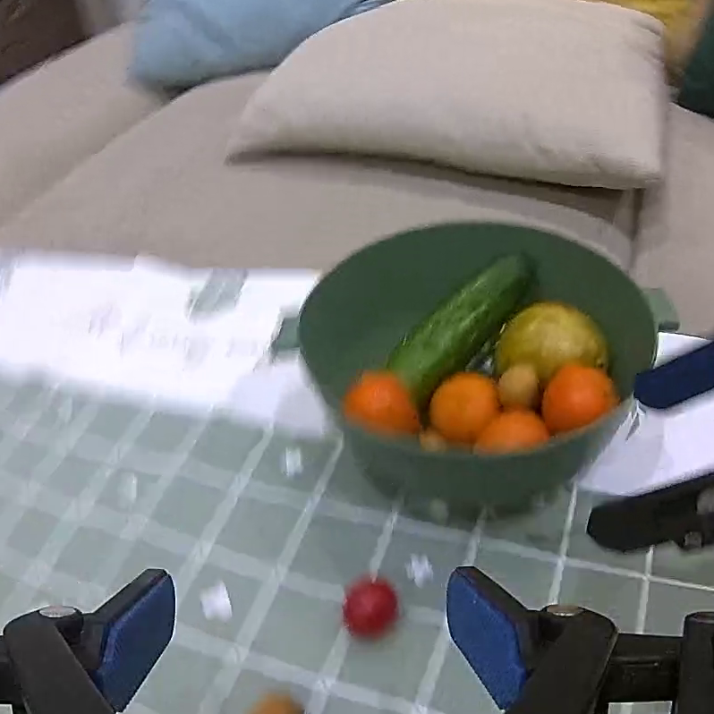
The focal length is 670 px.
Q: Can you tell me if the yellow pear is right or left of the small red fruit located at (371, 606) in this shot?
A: right
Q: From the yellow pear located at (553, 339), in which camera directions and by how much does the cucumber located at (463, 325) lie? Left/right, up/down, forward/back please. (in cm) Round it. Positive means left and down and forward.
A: (5, -1, 3)
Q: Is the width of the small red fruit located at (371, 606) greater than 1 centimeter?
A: Yes
